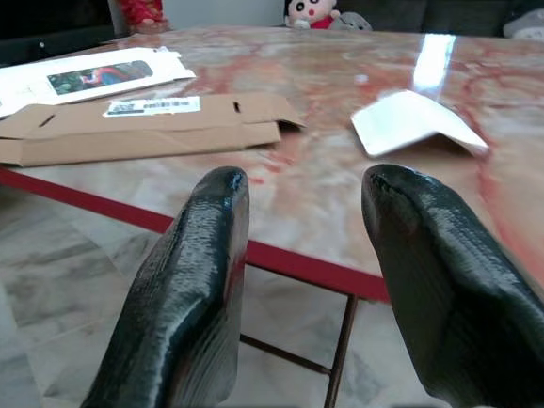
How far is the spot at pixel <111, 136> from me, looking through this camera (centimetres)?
33.3
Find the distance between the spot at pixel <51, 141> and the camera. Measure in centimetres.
32.1
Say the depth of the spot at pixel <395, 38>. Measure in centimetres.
80.8
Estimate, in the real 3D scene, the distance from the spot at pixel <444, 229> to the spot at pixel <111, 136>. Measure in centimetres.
32.4
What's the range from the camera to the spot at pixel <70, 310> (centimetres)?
104.1
